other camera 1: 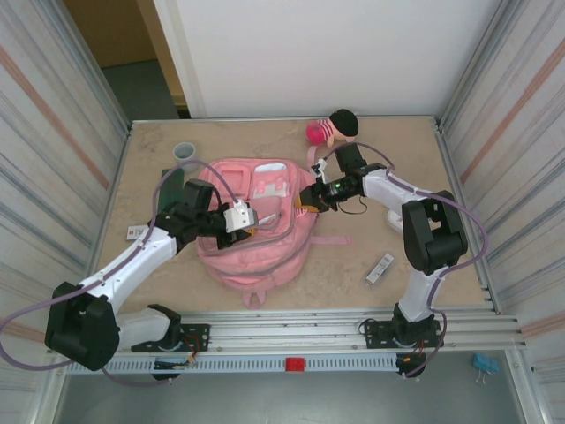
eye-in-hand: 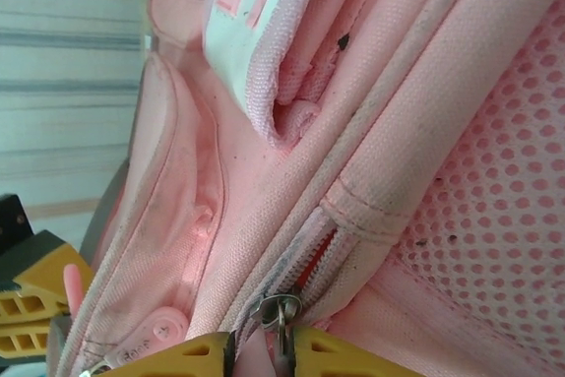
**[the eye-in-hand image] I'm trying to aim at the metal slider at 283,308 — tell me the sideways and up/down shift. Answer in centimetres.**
0.4 cm to the right and 1.2 cm up

